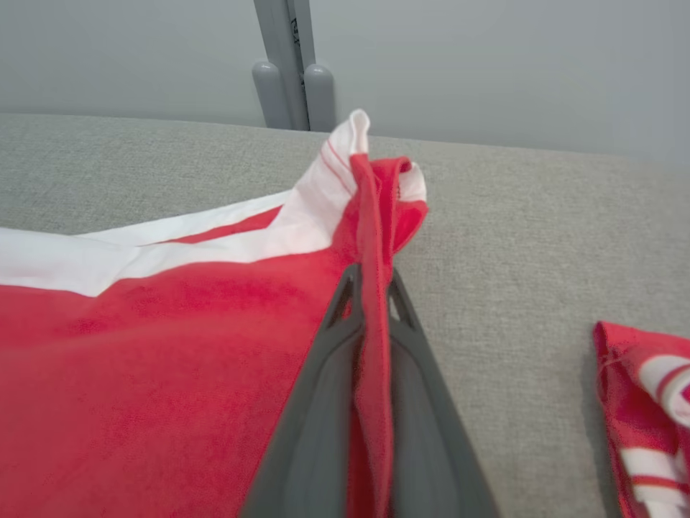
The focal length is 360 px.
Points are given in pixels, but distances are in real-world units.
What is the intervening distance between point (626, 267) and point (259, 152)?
0.249m

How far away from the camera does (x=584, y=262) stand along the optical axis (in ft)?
0.652

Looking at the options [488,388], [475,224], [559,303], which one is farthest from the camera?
[475,224]

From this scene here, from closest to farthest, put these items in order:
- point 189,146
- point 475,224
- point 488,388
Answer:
1. point 488,388
2. point 475,224
3. point 189,146

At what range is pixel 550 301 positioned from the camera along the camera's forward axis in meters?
0.184

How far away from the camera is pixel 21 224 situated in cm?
21.3

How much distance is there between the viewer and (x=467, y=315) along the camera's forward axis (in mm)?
179

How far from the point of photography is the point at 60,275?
0.659 feet

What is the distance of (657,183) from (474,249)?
0.532ft

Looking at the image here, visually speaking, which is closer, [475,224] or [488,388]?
[488,388]

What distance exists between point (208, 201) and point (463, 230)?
157mm

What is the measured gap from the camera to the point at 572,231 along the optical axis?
21.3 centimetres

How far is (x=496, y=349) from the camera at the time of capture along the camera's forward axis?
170 mm

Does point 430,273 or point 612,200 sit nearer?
point 430,273

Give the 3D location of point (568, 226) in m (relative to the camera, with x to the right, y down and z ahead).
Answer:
(0.143, -0.021, 0.214)

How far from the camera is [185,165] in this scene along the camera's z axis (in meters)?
0.243

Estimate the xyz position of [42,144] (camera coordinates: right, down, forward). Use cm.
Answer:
(-21.2, -8.0, 25.6)

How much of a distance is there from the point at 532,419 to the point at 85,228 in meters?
0.260

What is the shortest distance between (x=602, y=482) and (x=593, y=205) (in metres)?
0.171

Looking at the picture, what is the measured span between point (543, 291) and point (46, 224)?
28.8 cm

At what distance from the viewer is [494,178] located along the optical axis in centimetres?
23.9

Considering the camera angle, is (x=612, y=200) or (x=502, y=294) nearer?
(x=502, y=294)

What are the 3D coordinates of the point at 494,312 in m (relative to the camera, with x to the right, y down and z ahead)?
(0.079, 0.028, 0.180)
